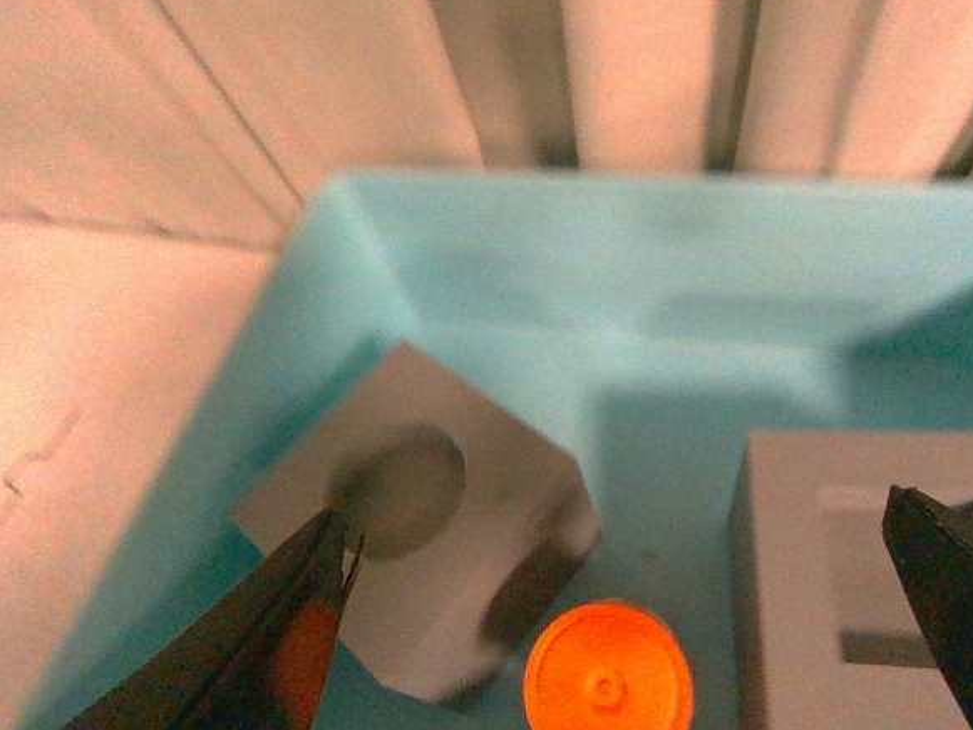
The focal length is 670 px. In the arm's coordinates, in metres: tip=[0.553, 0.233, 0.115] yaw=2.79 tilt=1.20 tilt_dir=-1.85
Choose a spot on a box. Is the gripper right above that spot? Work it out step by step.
Box: pixel (841, 675)
Where the gripper would land: (624, 674)
Offset right in the picture ≈ 0.057 m
Offset up in the picture ≈ -0.001 m
Picture right, in the arm's axes = (cos(yaw), sin(yaw)) = (cos(2.79), sin(2.79)) = (-0.939, 0.344)
Picture up, in the arm's axes = (-sin(yaw), cos(yaw)) = (-0.344, -0.939)
Move = offset right × picture right + offset up × picture up = 0.057 × (-0.939, 0.344) + (-0.001) × (-0.344, -0.939) = (-0.053, 0.021) m
New position = tip + move = (0.553, 0.233) + (-0.053, 0.021) = (0.500, 0.254) m
Distance to move = √((-0.053)² + 0.021²) = 0.057 m
Lined up (within 0.02 m)? 0.057 ≥ 0.02, so no
